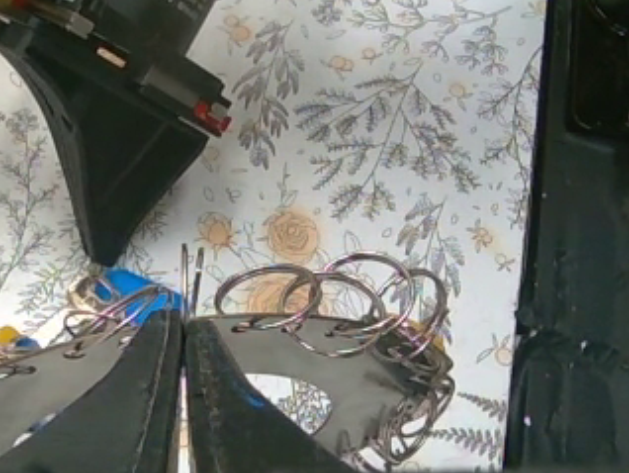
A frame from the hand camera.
Order the surface at (467, 412) and the surface at (533, 187) by distance to the camera: which is closest?
=> the surface at (467, 412)
Order the surface at (222, 287) and the surface at (608, 157) by distance to the camera: which is closest?
=> the surface at (222, 287)
From the viewpoint of this shot, is the surface at (16, 335) under 0.9 m away?
=> yes
